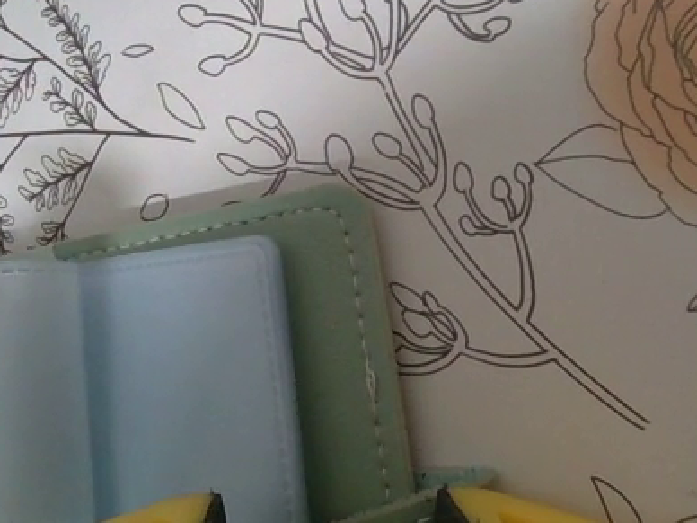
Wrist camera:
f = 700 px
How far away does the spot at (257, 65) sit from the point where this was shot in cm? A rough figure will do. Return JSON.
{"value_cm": 11}
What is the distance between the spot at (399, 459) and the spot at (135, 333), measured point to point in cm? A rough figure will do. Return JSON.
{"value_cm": 5}
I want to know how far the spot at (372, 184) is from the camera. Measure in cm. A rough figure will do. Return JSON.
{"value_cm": 10}
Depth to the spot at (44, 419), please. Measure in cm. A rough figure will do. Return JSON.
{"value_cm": 11}
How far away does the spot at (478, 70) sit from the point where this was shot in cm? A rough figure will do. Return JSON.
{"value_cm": 9}
